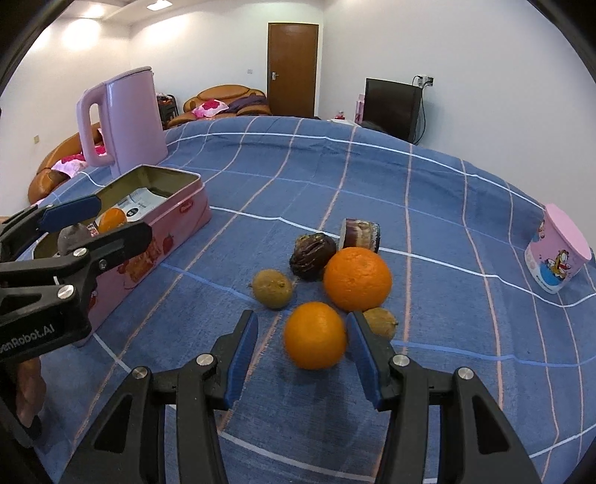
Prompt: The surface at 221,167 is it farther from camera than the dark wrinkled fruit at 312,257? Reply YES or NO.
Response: YES

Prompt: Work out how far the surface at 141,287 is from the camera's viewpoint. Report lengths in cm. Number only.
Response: 16.1

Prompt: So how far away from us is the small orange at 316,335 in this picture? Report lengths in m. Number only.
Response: 0.108

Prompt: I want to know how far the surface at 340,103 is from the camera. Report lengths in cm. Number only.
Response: 259.7

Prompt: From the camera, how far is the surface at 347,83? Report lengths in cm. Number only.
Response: 224.2

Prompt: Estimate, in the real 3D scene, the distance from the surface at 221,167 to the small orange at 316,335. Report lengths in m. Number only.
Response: 0.312

